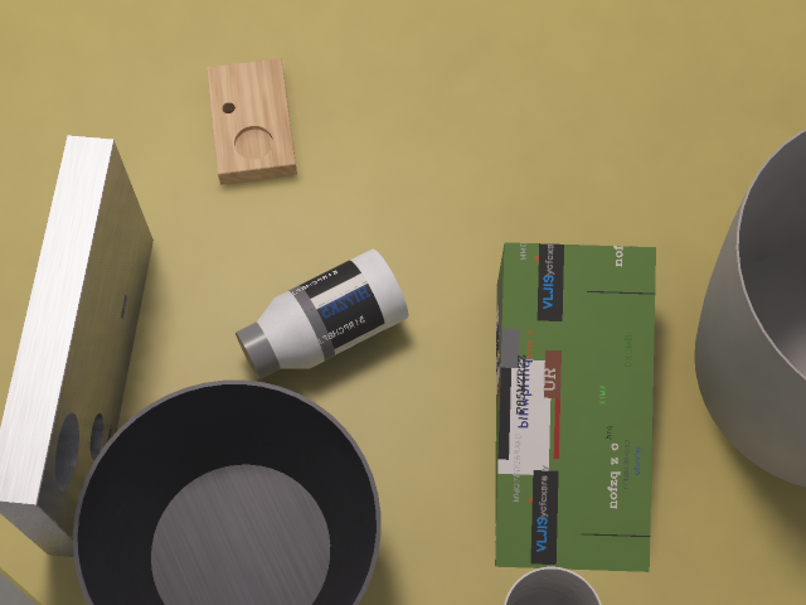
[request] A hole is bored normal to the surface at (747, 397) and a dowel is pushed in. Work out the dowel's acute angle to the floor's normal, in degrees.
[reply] roughly 86 degrees
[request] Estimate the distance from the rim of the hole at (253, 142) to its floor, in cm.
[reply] roughly 0.4 cm
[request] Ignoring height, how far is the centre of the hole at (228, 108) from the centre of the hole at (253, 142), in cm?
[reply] roughly 3.0 cm
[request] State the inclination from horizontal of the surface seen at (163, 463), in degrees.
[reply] roughly 63 degrees
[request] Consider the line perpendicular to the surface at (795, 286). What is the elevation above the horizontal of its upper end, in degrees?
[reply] roughly 90 degrees
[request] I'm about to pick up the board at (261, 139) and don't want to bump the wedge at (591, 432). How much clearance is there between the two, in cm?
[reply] roughly 14.2 cm
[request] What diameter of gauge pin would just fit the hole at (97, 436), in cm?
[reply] roughly 2.5 cm
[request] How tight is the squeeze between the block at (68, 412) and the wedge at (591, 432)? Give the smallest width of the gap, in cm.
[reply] roughly 20.8 cm
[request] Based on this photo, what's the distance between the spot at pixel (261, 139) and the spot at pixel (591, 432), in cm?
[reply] roughly 27.2 cm
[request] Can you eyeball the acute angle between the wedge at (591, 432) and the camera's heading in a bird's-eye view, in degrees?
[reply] roughly 1 degree
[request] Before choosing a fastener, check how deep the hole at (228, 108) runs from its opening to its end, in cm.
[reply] roughly 1.1 cm
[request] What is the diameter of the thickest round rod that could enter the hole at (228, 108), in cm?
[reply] roughly 0.8 cm
